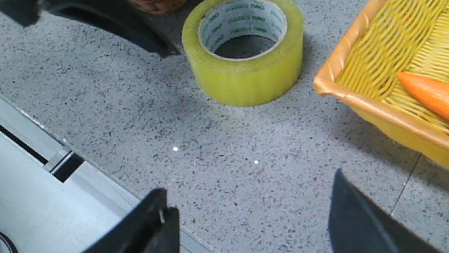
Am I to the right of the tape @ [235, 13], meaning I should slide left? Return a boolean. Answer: True
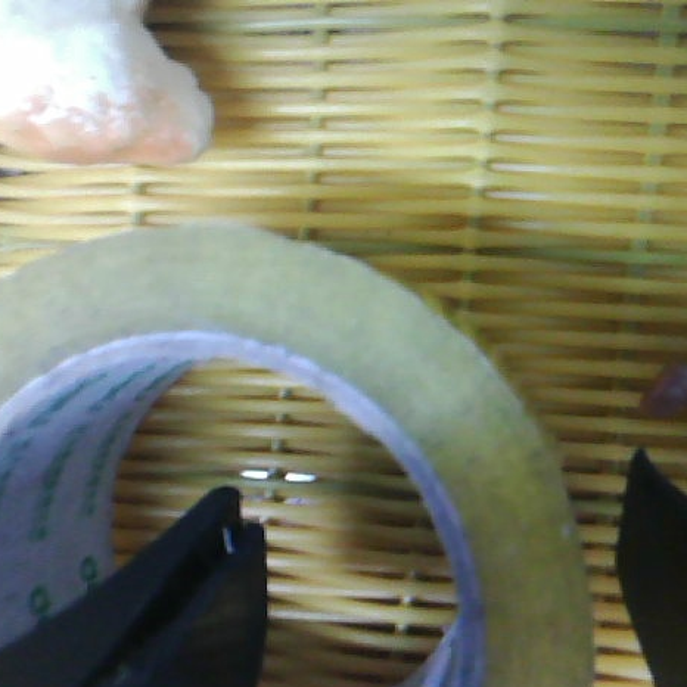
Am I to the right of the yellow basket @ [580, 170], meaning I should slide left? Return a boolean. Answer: False
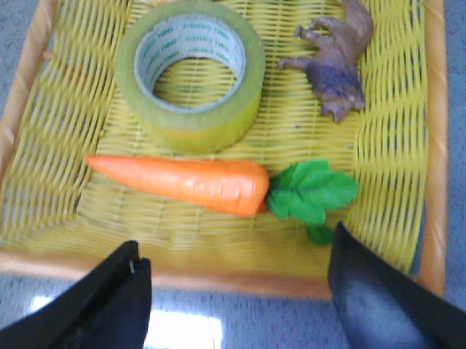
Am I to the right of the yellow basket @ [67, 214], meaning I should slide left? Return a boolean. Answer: True
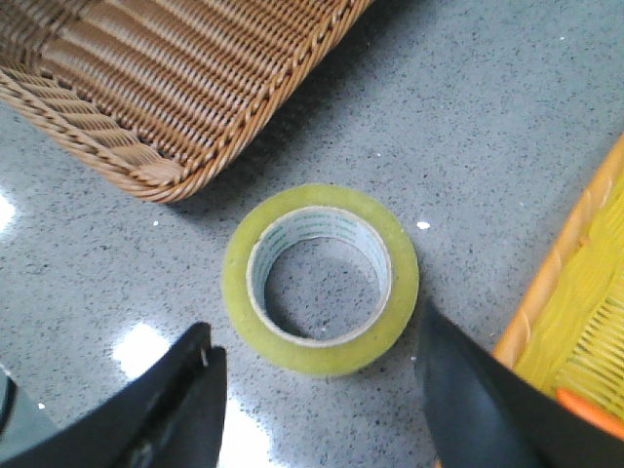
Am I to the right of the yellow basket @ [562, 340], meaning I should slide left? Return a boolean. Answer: False
